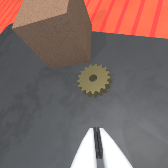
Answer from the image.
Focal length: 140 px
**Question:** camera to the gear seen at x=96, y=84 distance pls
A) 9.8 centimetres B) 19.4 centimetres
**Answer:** B

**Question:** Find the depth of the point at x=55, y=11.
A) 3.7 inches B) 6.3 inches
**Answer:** B

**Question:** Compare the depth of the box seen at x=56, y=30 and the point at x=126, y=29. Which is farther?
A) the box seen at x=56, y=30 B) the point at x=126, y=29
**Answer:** B

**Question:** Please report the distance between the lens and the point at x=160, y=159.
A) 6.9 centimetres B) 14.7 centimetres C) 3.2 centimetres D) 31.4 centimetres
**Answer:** B

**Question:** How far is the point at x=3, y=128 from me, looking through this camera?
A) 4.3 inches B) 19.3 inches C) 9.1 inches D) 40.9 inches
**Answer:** C

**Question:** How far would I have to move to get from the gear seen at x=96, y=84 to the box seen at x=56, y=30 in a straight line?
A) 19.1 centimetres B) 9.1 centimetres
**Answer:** B

